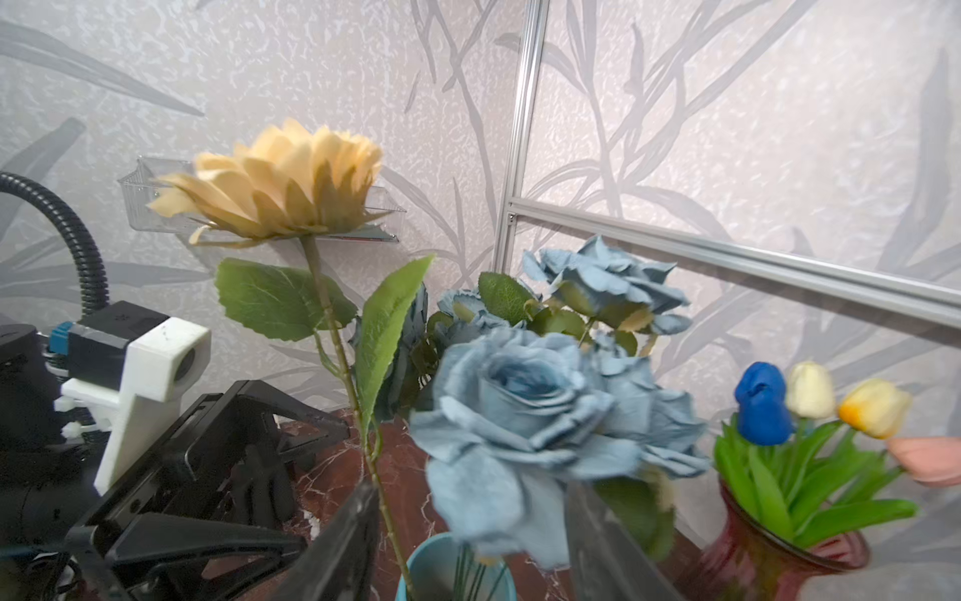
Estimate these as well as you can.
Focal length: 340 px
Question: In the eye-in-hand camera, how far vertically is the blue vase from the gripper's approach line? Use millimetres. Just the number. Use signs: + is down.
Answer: 165

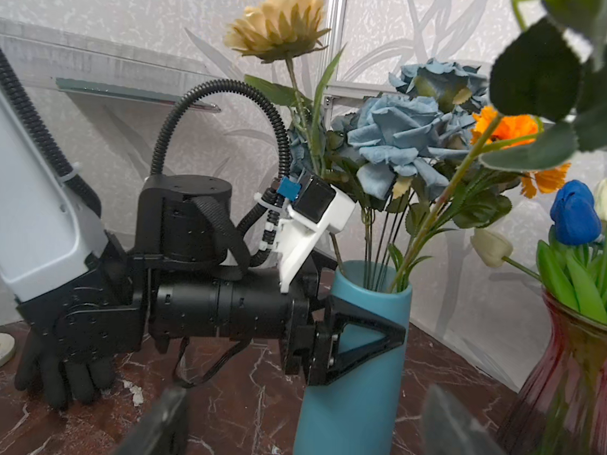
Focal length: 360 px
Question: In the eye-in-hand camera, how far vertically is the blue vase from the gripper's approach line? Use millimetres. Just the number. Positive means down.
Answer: 216

